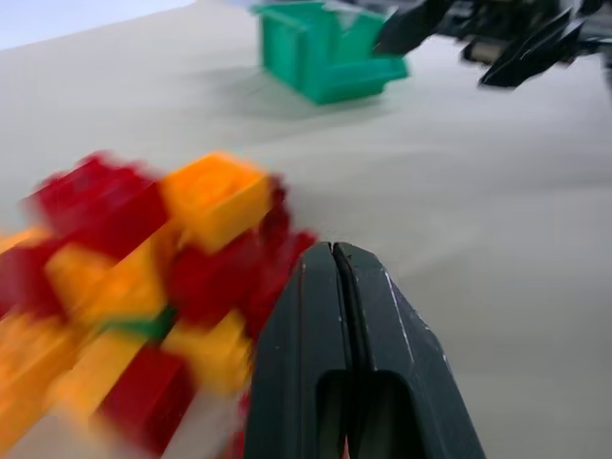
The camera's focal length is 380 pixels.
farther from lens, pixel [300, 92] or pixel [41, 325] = pixel [300, 92]
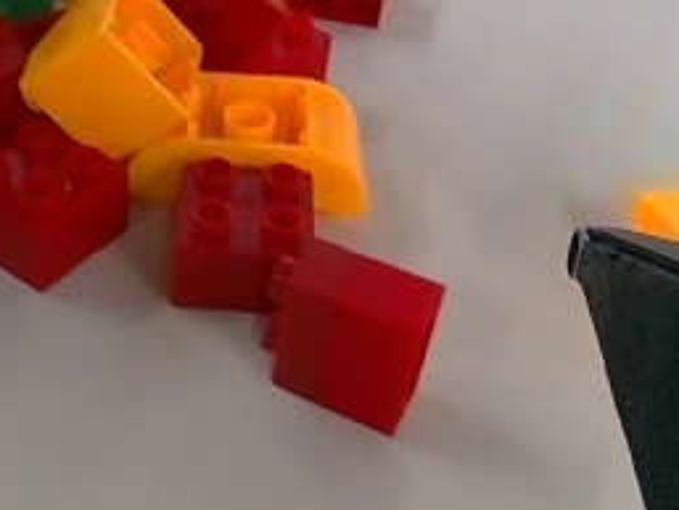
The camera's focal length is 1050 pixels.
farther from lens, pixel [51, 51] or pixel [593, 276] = pixel [51, 51]
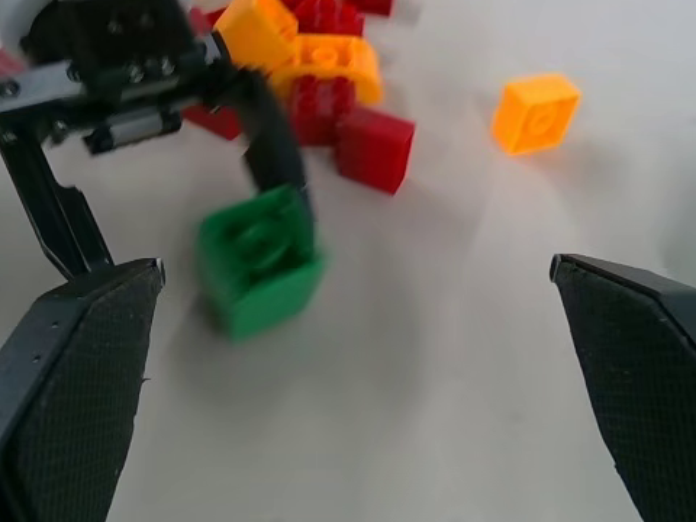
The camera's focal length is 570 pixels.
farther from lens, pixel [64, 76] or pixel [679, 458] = pixel [64, 76]
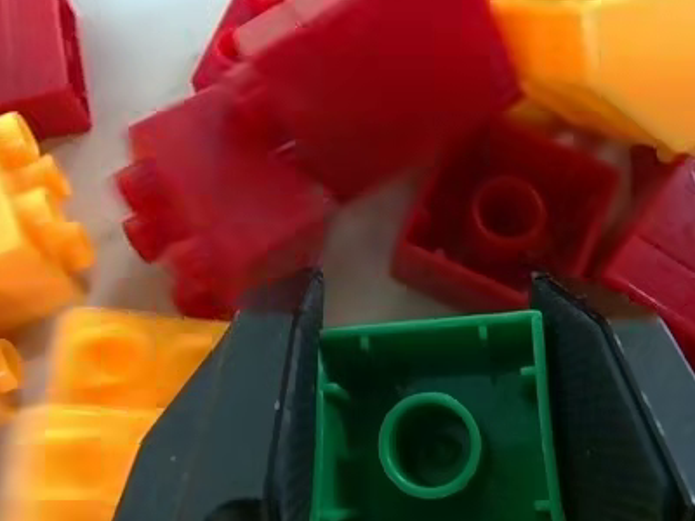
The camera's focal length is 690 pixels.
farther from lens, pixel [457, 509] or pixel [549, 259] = pixel [549, 259]
